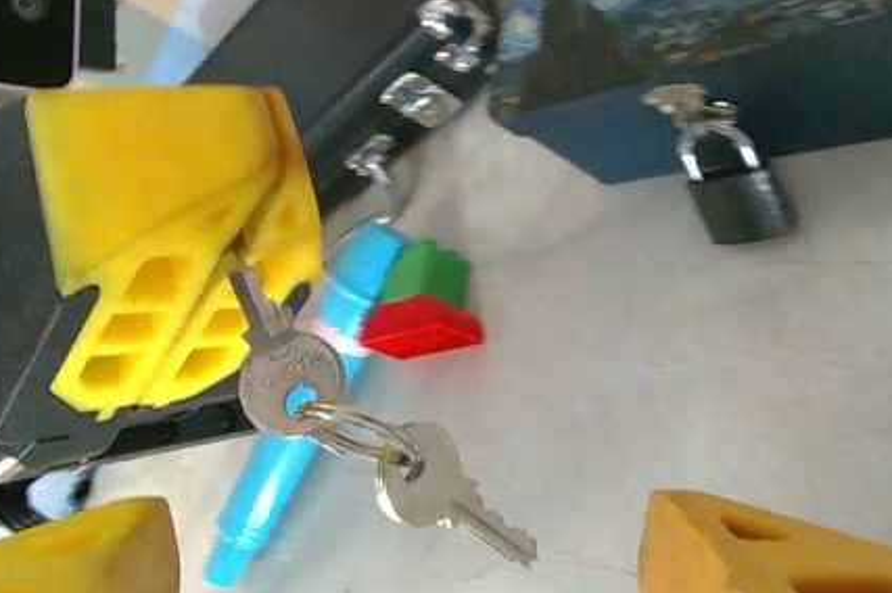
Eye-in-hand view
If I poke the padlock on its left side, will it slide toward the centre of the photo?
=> no
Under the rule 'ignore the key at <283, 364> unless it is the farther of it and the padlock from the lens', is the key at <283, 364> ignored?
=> yes
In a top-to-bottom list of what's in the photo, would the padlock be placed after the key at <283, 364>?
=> no
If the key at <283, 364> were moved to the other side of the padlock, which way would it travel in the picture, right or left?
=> right
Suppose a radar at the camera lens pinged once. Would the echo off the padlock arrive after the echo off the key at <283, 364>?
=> yes
